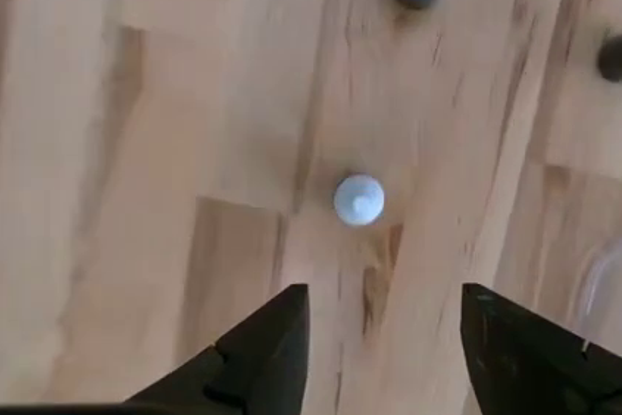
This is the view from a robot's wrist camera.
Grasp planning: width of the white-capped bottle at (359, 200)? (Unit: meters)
0.02
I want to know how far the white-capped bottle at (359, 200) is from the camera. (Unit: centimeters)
17
